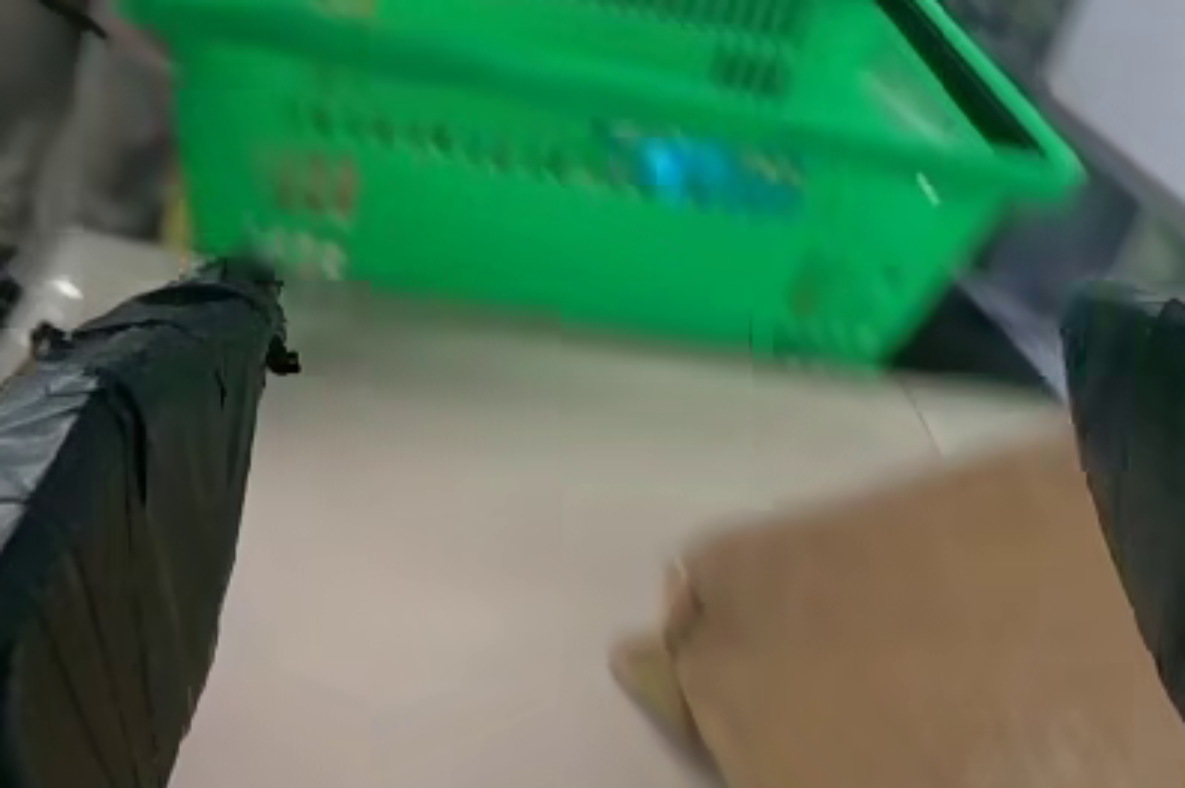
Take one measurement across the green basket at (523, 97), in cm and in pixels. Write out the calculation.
Actual span ≈ 37.0 cm
Endpoints: (163, 37), (1070, 188)
Span in the image = √((1070 − 163)² + (188 − 37)²) = 919 px
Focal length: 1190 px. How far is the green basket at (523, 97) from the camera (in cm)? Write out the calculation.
Distance = focal length × actual span / span in the image = 1190 × 37.0 / 919 = 47.9 cm
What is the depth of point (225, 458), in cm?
8.6
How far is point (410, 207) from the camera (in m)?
0.497
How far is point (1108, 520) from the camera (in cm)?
9.6
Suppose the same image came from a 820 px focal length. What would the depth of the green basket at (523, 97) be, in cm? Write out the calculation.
Distance = focal length × actual span / span in the image = 820 × 37.0 / 919 = 33.0 cm
